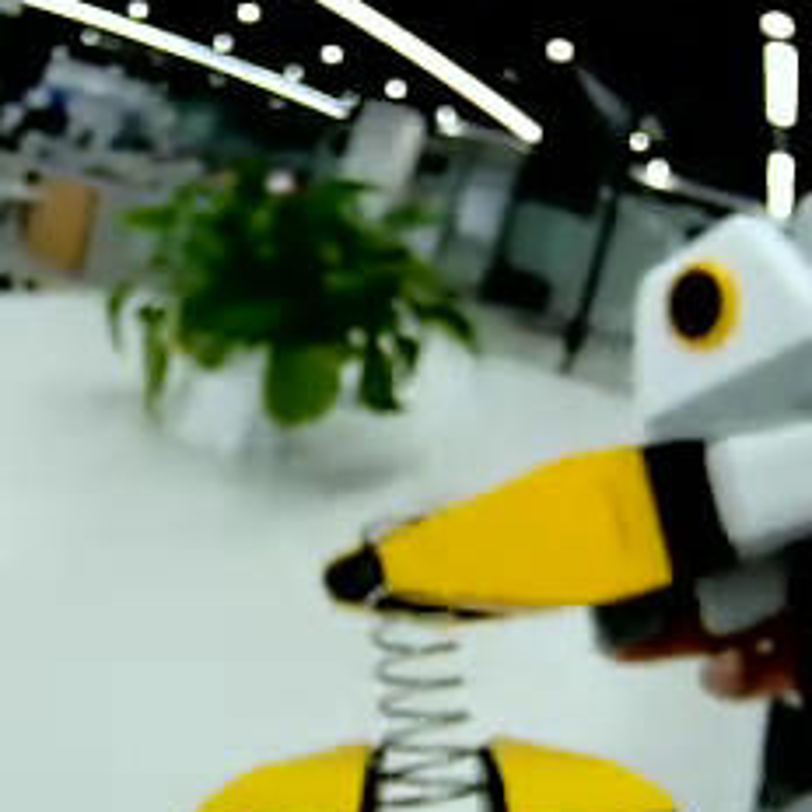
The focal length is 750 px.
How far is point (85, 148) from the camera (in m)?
5.049
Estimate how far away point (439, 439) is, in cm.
101.8
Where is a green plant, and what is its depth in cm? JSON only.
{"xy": [309, 278], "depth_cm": 66.0}
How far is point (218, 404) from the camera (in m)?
0.723
